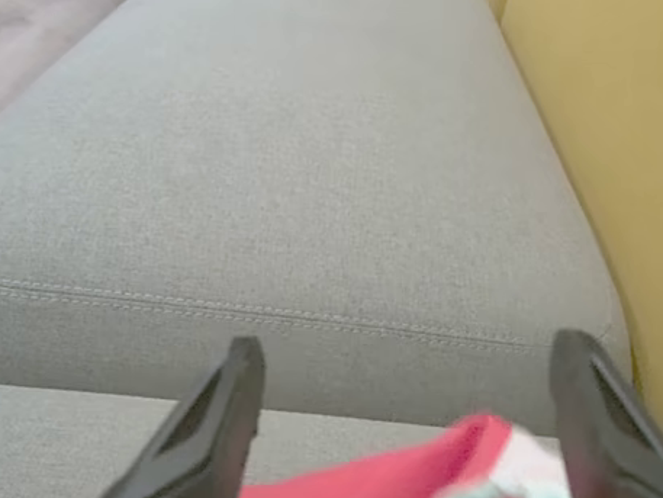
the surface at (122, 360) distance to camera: 47.8cm
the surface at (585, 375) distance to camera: 9.4cm
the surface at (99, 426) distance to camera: 34.7cm
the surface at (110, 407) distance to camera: 36.8cm
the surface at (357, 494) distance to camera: 19.0cm
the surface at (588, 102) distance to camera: 76.9cm
